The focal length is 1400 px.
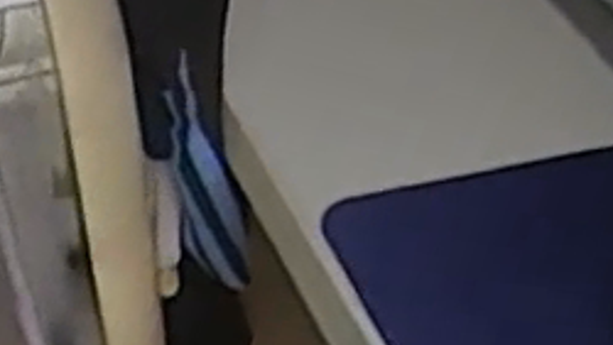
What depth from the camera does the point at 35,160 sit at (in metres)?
0.566

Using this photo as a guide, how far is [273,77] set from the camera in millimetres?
958

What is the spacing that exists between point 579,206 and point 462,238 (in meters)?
0.054

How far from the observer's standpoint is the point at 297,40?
37.11 inches

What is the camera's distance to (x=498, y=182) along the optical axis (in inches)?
24.40

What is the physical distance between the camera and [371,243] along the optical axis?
599 mm

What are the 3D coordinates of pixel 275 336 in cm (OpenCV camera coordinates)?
(-2.0, 10.6, 90.3)

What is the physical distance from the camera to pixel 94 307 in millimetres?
637

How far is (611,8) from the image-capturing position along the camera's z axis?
707mm

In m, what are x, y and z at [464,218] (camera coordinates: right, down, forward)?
(0.069, 0.020, 0.608)

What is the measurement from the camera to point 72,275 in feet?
2.052

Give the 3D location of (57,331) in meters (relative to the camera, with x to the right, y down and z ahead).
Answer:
(-0.118, 0.076, 0.661)

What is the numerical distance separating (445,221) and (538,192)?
0.044 meters

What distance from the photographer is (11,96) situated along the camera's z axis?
0.516 m

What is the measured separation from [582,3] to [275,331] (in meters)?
0.301
